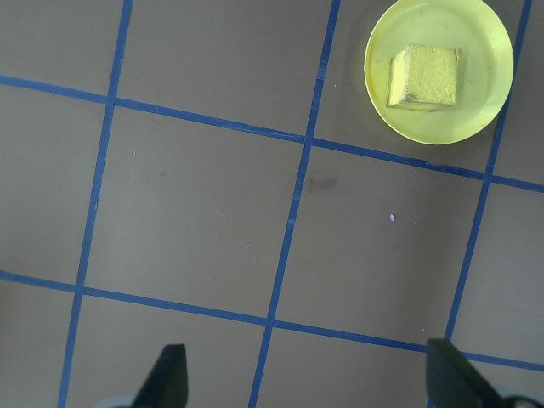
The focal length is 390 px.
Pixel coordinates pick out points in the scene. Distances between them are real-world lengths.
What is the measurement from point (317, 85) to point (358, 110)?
59 mm

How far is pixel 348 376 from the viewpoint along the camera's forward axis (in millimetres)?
525

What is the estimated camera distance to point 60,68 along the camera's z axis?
467mm

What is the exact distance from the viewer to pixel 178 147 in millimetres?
483

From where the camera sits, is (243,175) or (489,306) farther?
(489,306)

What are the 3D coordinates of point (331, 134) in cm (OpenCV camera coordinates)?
(7.1, -8.6, 49.1)

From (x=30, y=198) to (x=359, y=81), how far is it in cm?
42.9

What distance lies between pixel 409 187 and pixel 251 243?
21.4 cm

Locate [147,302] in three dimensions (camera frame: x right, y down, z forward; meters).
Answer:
(-0.163, 0.126, 0.501)

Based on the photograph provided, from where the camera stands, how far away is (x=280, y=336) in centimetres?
51.5

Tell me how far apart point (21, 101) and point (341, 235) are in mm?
422

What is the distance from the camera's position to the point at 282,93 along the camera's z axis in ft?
1.584

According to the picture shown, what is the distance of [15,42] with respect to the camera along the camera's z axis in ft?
1.513

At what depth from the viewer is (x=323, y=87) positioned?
48.4cm

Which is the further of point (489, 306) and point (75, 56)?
point (489, 306)

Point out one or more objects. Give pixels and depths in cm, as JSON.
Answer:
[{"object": "yellow block", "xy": [424, 76], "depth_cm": 42.6}]

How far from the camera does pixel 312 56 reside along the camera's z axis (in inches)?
18.90
